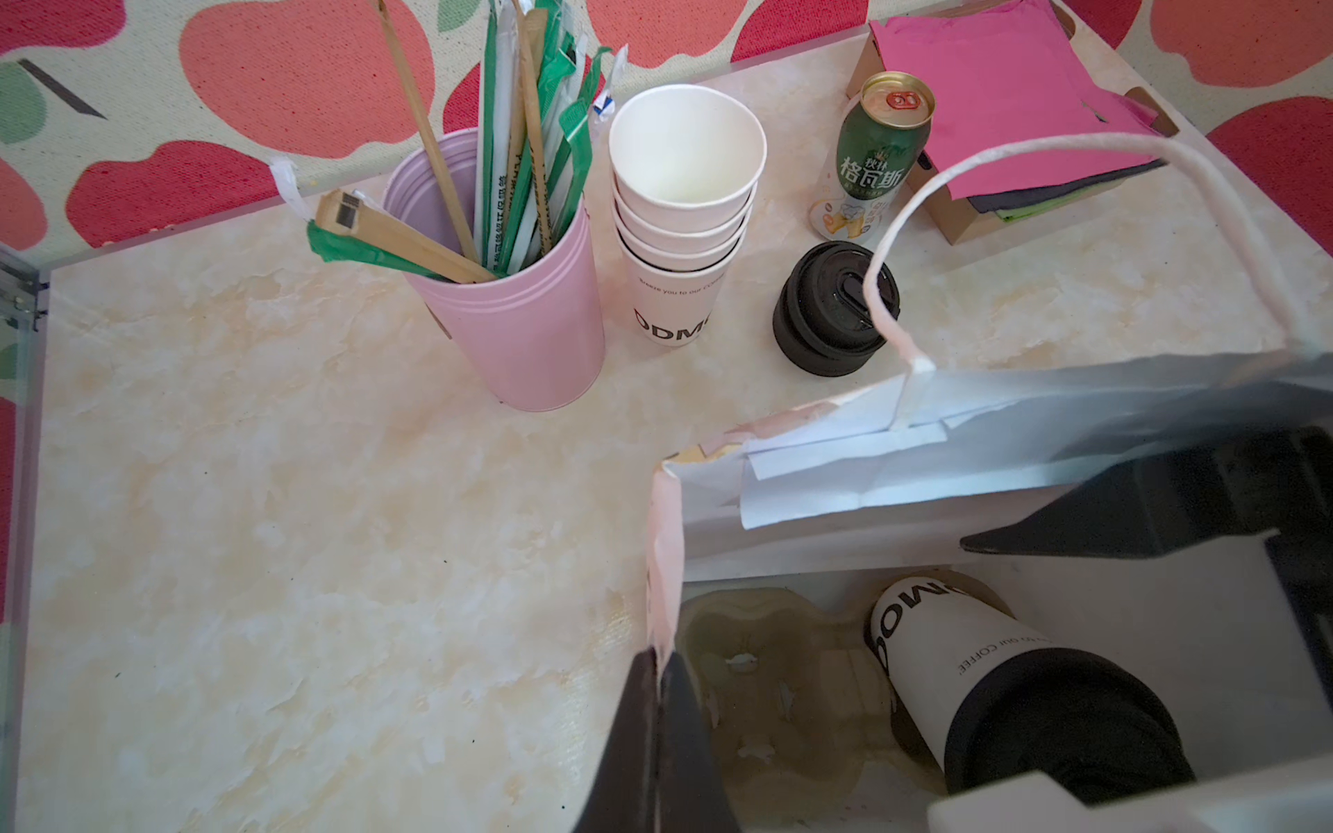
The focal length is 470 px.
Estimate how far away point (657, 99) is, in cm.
27.4
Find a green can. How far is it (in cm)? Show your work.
Location: (886, 125)
Opposite edges: (836, 141), (906, 175)
Size in the image = √((906 - 836)² + (175 - 141)²) = 78 px
Physical size ≈ 5.9 cm
Depth = focal length · physical size / size in the image = 470 · 5.9 / 78 = 35.6 cm
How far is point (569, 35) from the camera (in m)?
0.221
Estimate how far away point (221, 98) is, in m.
0.392
